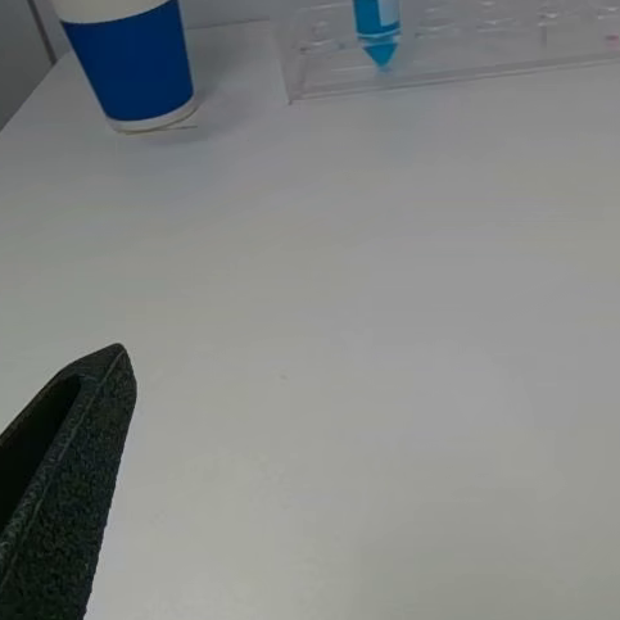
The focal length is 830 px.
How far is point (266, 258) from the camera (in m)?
0.391
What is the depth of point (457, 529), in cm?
26.1
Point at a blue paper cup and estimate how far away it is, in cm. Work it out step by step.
Pixel: (120, 10)
Edge pixels: (74, 52), (181, 25)
Apparent size = √((181 - 74)² + (52 - 25)²) = 110 px
Physical size ≈ 6.4 cm
Depth = focal length × physical size / apparent size = 830 × 6.4 / 110 = 48.3 cm
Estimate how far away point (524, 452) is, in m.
0.281
